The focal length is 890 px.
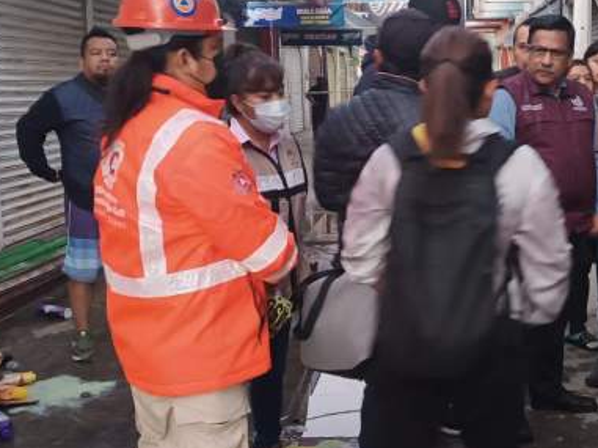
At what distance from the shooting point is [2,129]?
847cm

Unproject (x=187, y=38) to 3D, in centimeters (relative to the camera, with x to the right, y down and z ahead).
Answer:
(-31, -53, 262)

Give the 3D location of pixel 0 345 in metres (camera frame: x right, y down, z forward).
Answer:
(-1.90, 0.78, 6.07)

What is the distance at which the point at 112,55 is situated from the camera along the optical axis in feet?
17.9

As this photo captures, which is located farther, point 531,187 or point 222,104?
point 222,104

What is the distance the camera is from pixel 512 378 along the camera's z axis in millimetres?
2385

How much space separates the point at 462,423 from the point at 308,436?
76.7 inches

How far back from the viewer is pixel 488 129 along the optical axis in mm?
2241

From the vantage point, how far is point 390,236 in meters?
2.26

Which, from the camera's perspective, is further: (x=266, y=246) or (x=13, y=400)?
(x=13, y=400)

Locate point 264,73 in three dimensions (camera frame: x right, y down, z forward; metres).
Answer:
(-0.13, -0.58, 3.49)

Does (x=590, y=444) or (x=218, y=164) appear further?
(x=590, y=444)

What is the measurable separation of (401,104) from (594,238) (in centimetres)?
217

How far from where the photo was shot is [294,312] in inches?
122

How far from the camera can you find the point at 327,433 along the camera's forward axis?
14.2 feet

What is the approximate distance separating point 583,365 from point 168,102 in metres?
3.45

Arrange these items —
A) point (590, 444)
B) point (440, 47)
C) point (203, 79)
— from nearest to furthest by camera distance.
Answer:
point (440, 47)
point (203, 79)
point (590, 444)

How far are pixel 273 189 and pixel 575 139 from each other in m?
1.51

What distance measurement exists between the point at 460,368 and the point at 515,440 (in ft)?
1.52

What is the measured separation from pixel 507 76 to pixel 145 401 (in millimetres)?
3137

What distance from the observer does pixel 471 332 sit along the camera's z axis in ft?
6.94

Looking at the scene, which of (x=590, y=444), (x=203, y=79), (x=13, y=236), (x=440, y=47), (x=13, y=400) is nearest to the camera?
(x=440, y=47)

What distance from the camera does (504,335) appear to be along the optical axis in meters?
2.27
